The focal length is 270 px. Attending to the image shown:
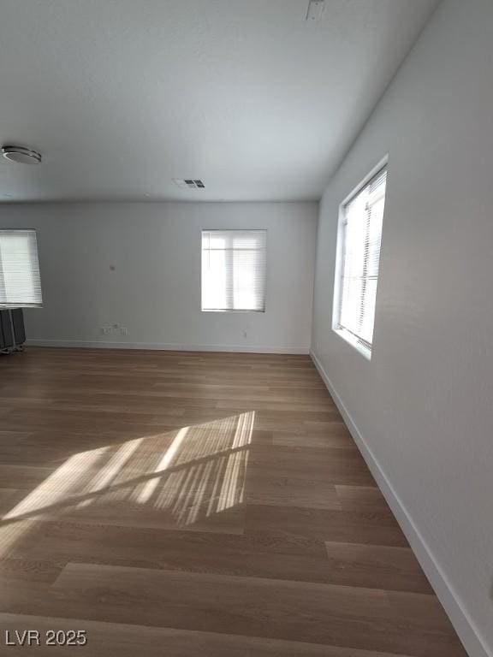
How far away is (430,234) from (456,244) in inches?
9.0

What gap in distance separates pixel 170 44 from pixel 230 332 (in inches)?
161

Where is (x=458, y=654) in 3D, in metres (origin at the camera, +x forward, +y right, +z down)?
(1.02, 0.80, 1.23)

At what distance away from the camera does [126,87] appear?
6.31 ft

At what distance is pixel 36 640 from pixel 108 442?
4.44 ft

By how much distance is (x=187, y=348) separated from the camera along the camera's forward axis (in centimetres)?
538

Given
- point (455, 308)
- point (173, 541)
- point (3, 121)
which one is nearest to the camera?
point (455, 308)

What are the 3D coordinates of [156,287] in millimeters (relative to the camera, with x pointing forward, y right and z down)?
(5227, -1733, -797)

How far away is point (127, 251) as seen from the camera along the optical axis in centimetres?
517

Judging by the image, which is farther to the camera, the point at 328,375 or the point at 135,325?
the point at 135,325

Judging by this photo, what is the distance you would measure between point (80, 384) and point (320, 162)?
4080 millimetres

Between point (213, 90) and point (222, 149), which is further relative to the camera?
point (222, 149)

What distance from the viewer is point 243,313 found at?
17.0 ft

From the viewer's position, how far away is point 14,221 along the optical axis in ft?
17.3

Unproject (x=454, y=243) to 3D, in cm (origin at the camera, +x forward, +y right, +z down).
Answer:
(117, 90, -37)

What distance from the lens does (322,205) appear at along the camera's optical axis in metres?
4.41

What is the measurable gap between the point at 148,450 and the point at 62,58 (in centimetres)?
276

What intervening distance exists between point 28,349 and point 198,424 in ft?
15.4

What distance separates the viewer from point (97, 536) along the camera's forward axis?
1.49m

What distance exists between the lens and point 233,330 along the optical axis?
5.26 meters

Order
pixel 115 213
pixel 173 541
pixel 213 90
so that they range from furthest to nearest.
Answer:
pixel 115 213, pixel 213 90, pixel 173 541

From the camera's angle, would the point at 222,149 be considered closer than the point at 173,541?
No

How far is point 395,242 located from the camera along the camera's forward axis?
5.76 feet
